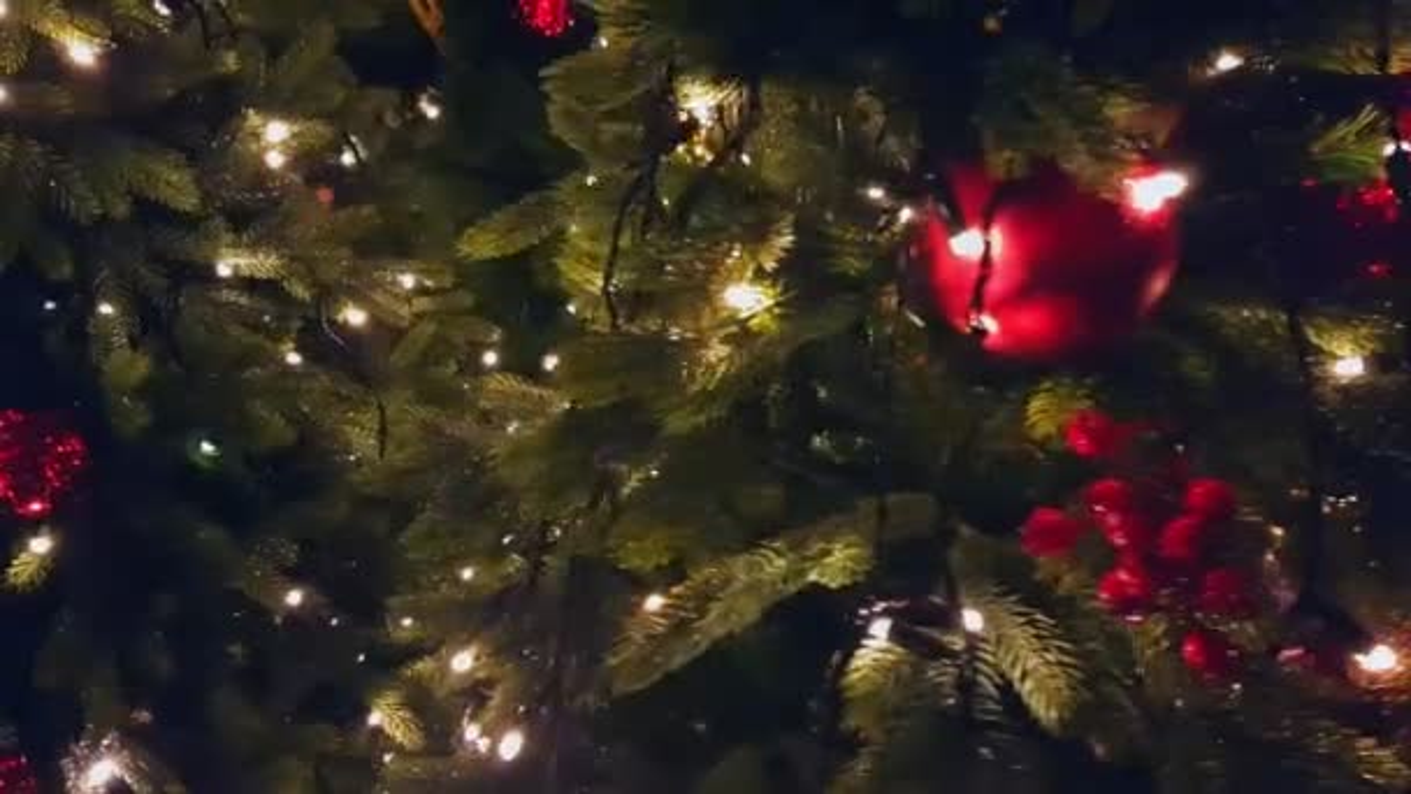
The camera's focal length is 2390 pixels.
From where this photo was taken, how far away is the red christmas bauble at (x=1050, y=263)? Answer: approximately 962 millimeters
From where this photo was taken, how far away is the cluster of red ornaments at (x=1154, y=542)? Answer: approximately 948 millimeters
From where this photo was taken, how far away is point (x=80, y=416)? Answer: approximately 1270 millimeters
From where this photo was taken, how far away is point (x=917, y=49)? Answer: approximately 1011 millimeters
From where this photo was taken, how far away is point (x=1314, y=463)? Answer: approximately 966 millimeters
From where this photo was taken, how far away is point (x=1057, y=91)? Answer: approximately 939 millimeters
